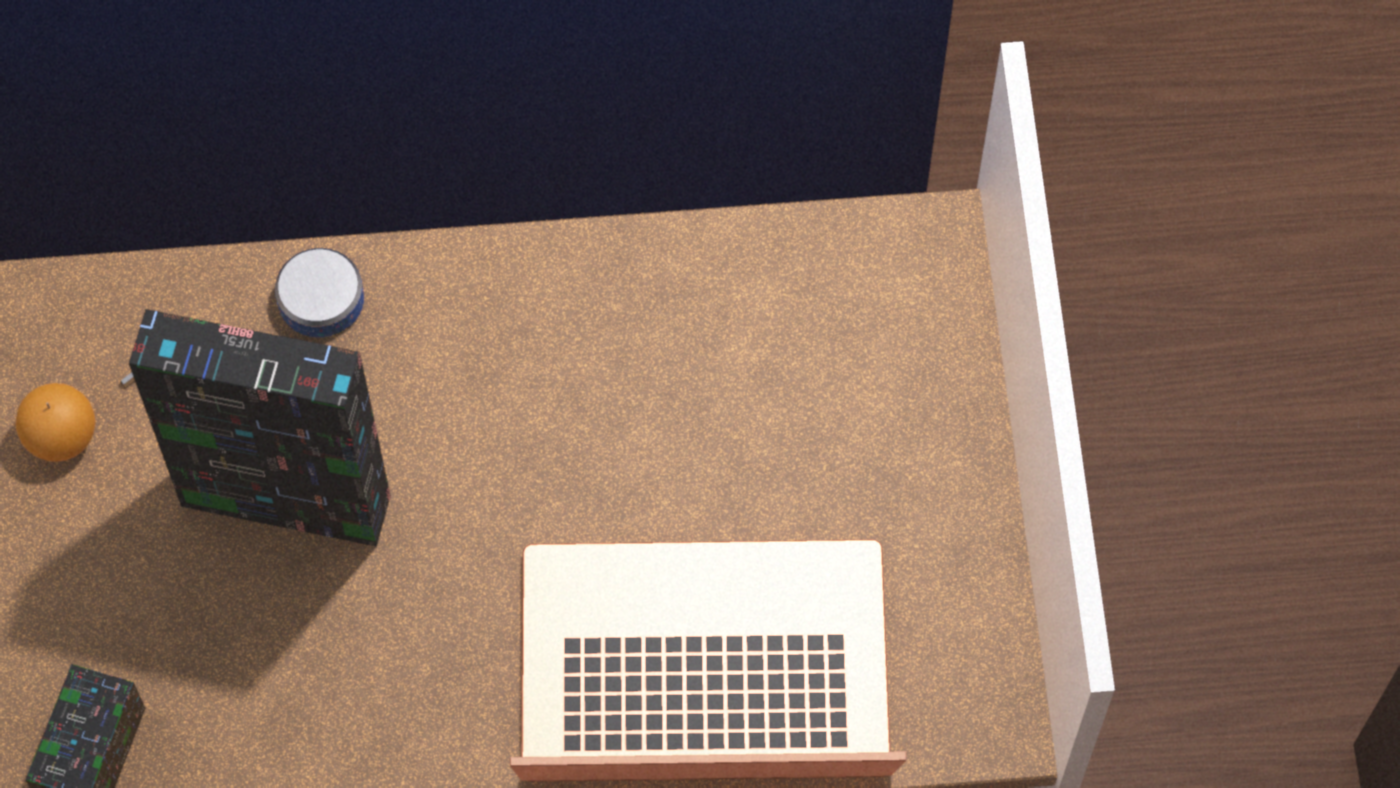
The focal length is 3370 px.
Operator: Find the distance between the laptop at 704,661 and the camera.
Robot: 315 cm
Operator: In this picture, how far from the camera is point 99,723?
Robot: 306 cm
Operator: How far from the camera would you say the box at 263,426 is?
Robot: 299 cm
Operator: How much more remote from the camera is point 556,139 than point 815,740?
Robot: 72 cm
